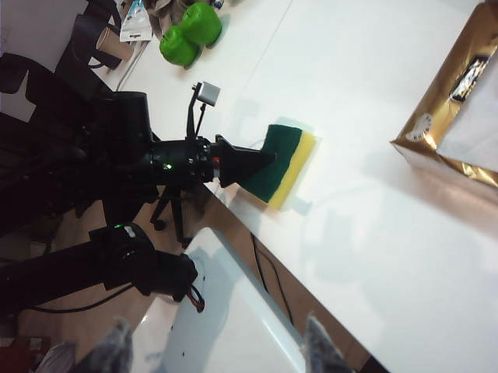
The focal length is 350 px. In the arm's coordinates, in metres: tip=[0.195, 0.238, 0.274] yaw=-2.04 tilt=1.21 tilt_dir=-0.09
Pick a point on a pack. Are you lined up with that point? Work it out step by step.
Pack: at (469, 78)
Where the gripper would land if lowered vertically: (491, 362)
Gap right in the image: about 0.052 m (measured in the arm's xy plane; from this camera angle, the point appears left of the landing spot)
Gap up in the image: about 0.185 m
Image right, in the arm's axes = (cos(yaw), sin(yaw)) = (cos(-2.04), sin(-2.04)) = (-0.452, -0.892)
Image up, in the arm's axes = (-sin(yaw), cos(yaw)) = (0.892, -0.452)
Move = gap right * image right + gap up * image up = 0.052 * (-0.452, -0.892) + 0.185 * (0.892, -0.452) = (0.142, -0.130) m
New position = tip + move = (0.195, 0.238) + (0.142, -0.130) = (0.337, 0.108) m
Length of the move = sqrt(0.142^2 + (-0.130)^2) = 0.193 m
Lined up (within 0.02 m)? 0.193 >= 0.02, so no
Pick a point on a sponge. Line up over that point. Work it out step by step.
Sponge: at (286, 163)
Where the gripper would land if lowered vertically: (491, 362)
Gap right in the image: about -0.169 m
Gap up in the image: about 0.233 m
Image right, in the arm's axes = (cos(yaw), sin(yaw)) = (cos(-2.04), sin(-2.04)) = (-0.452, -0.892)
Image up, in the arm's axes = (-sin(yaw), cos(yaw)) = (0.892, -0.452)
Move = gap right * image right + gap up * image up = -0.169 * (-0.452, -0.892) + 0.233 * (0.892, -0.452) = (0.284, 0.045) m
New position = tip + move = (0.195, 0.238) + (0.284, 0.045) = (0.479, 0.283) m
Length of the move = sqrt(0.284^2 + 0.045^2) = 0.288 m
Lined up before the move (within 0.02 m)? 0.288 >= 0.02, so no
